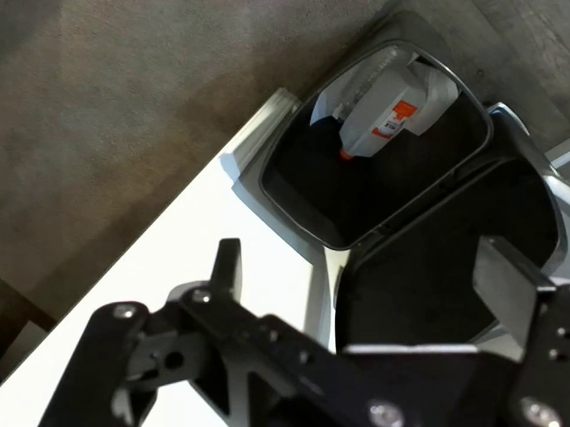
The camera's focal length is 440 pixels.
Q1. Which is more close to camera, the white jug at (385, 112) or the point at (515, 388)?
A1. the point at (515, 388)

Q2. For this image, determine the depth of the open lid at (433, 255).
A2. about 72.2 cm

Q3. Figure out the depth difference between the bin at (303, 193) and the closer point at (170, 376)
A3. about 82.1 cm

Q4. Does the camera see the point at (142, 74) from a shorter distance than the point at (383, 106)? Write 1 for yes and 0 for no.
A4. 0

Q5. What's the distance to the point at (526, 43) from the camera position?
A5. about 110.4 cm

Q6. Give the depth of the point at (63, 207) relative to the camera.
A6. about 181.4 cm

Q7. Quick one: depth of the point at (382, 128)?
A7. about 103.3 cm

